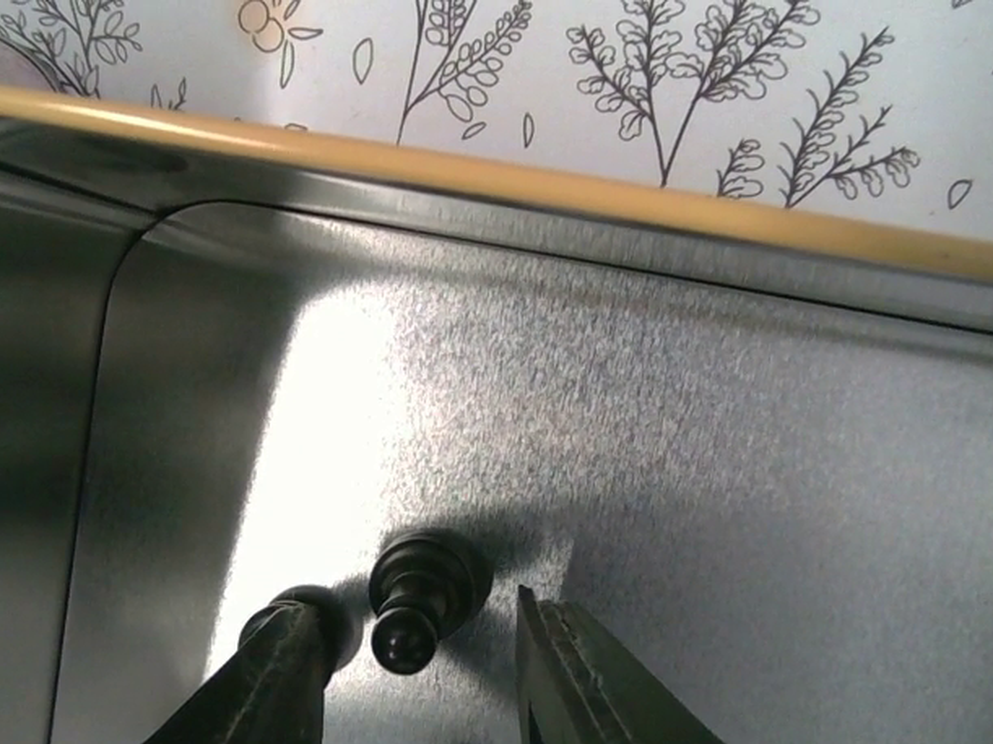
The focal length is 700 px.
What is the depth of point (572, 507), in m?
0.104
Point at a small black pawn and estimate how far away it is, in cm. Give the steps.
Location: (433, 575)
Edge pixels: (378, 561), (452, 631)
Size in the image = √((452 − 378)² + (631 − 561)²) = 102 px
Real size ≈ 1.5 cm
Distance = focal length × real size / size in the image = 700 × 1.5 / 102 = 10.3 cm
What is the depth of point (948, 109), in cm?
9.6
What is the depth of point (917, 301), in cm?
8.7
